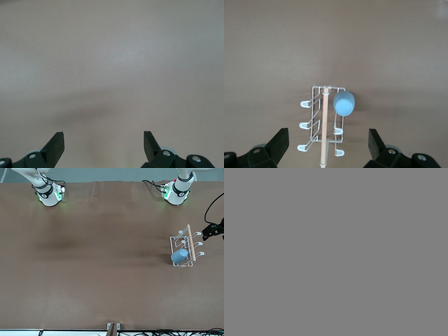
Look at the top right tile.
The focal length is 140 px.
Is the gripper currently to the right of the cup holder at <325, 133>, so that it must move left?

Yep

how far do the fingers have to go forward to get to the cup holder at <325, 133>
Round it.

23 cm

